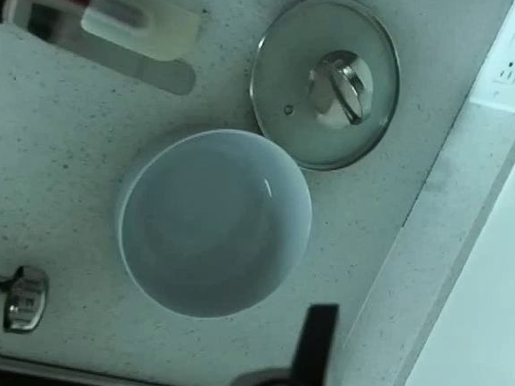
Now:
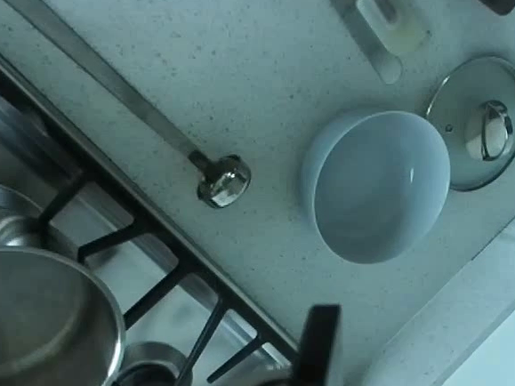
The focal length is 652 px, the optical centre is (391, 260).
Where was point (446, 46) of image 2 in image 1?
[240, 16]
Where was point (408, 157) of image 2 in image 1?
[250, 167]
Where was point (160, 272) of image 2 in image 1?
out of view
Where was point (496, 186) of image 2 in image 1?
[393, 138]
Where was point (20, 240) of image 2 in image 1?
out of view
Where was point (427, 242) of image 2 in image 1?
[334, 233]
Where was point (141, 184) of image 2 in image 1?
out of view
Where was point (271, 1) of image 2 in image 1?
out of view
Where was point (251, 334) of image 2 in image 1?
out of view
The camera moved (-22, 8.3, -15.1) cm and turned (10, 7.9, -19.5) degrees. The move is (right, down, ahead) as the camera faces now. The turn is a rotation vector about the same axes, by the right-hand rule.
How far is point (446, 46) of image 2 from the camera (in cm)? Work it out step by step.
In image 1: (240, 16)
Lens distortion: small
With the camera's turn undone = (240, 16) rotated by (-10, -7.9, 19.5) degrees = (225, 82)
Parallax in x = 225 - 446 = -221 px
Pixels from centre = 225 - 391 = -166 px
Depth = (focal length · move right - pixels from centre · move ahead) / parallax = (652 · (-22) - (-166) · (-15.1)) / (-221) = (-14344 - 2506.6) / (-221) = -16850.6 / (-221) = 76.2 cm
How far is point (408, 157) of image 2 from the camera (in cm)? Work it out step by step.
In image 1: (250, 167)
Lens distortion: small
With the camera's turn undone = (250, 167) rotated by (-10, -7.9, 19.5) degrees = (178, 220)
Parallax in x = 178 - 408 = -230 px
Pixels from centre = 178 - 391 = -213 px
Depth = (focal length · move right - pixels from centre · move ahead) / parallax = (652 · (-22) - (-213) · (-15.1)) / (-230) = (-14344 - 3216.3) / (-230) = -17560.3 / (-230) = 76.3 cm
